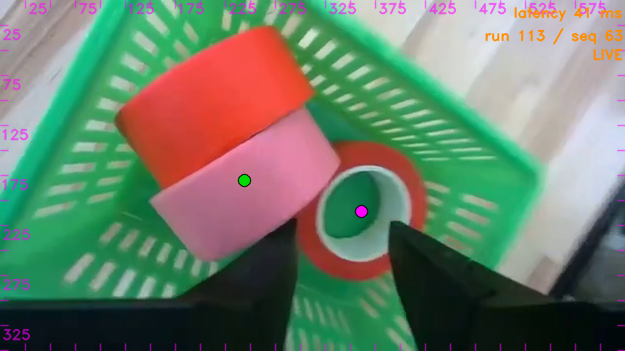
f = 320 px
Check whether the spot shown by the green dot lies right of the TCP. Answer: No
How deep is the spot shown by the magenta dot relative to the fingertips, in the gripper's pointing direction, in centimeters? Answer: 6.1
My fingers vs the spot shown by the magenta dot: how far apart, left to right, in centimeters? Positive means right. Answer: 1.5
